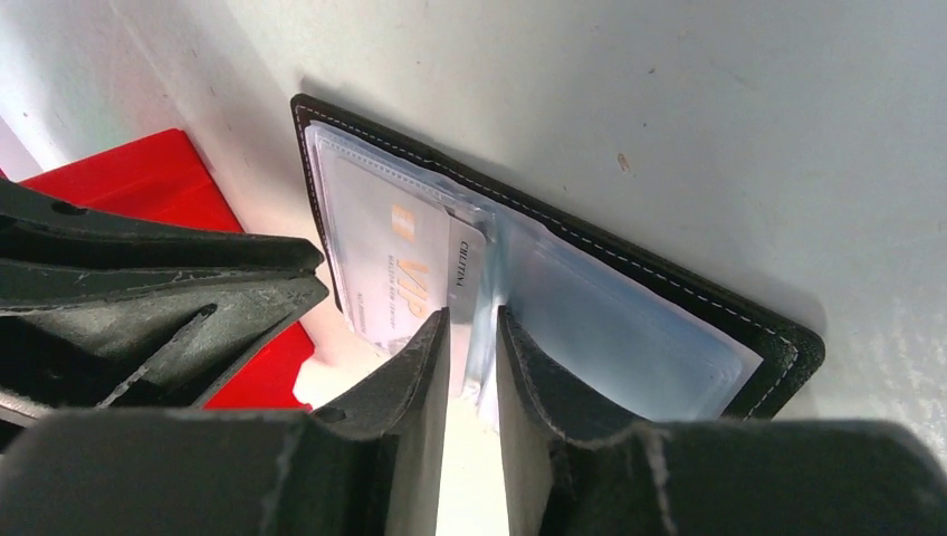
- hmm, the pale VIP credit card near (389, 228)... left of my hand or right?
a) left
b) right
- a) left
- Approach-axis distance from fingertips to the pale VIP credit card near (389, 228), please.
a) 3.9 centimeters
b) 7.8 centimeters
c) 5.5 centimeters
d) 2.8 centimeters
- d) 2.8 centimeters
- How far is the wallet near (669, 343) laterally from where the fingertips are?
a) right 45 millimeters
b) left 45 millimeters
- a) right 45 millimeters
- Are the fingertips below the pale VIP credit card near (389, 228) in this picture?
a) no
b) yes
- b) yes
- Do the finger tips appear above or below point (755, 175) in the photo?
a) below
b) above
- a) below
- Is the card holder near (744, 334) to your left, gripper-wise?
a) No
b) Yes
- a) No
